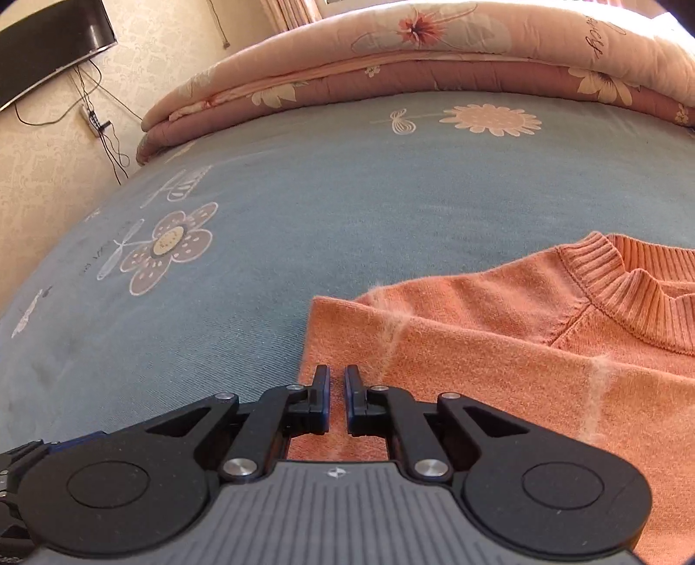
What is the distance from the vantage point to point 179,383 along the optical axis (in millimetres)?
211

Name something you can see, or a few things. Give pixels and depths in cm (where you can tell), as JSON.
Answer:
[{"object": "wall-mounted television", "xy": [44, 47]}, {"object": "orange knitted sweater", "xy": [499, 347], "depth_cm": 14.9}]

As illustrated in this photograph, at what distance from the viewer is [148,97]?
132.7 centimetres

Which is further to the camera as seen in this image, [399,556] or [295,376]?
[295,376]

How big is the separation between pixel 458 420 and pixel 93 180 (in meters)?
1.750

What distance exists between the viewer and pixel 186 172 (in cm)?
56.9

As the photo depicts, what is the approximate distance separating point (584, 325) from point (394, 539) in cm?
17.0

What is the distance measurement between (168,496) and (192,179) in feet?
1.905

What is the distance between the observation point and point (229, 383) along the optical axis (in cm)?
19.9

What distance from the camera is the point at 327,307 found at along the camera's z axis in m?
0.196

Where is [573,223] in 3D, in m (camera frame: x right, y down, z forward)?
(0.191, -0.061, 0.204)

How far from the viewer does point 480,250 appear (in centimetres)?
21.5

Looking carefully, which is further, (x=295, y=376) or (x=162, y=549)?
(x=295, y=376)

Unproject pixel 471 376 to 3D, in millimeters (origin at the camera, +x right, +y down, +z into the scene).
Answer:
(67, 38, 147)

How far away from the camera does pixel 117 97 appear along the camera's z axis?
1.159m

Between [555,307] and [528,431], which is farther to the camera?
[555,307]

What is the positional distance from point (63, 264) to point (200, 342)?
58.7cm

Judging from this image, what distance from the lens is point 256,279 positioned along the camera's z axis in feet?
0.860
